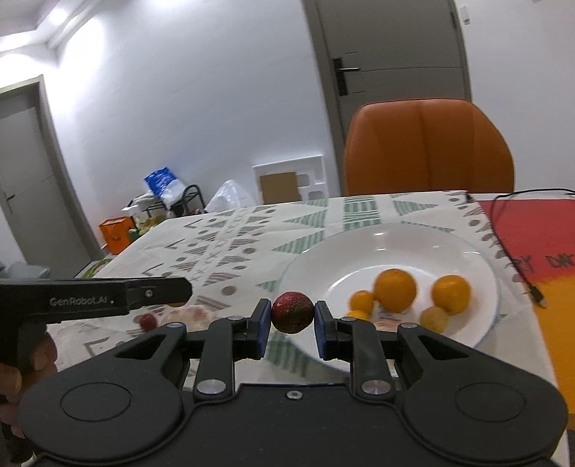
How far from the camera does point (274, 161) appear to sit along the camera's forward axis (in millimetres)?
1774

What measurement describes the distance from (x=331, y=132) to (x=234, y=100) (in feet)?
2.148

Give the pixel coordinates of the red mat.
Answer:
(542, 231)

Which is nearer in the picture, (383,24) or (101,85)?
(383,24)

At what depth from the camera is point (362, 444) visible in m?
0.039

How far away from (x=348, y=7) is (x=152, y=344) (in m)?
1.771

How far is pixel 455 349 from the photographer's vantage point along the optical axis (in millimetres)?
66

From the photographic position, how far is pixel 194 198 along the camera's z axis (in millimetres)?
1995

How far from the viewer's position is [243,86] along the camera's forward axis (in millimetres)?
1573

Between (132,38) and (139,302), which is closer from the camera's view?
(139,302)

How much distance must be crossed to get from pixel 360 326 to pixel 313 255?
0.722 ft

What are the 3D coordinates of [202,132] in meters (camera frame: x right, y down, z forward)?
(-0.586, -0.693, 1.787)

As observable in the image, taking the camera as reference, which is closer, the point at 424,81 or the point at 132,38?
the point at 424,81

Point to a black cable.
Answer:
(536,295)

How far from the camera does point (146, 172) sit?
2.043 meters

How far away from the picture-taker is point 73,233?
7.241 feet

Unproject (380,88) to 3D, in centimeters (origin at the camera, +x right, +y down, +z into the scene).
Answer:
(52.6, -83.2, 138.8)

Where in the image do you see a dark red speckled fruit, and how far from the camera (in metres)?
(292, 312), 0.128 metres

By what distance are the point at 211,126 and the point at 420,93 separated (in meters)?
1.336

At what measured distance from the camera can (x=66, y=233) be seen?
2122mm
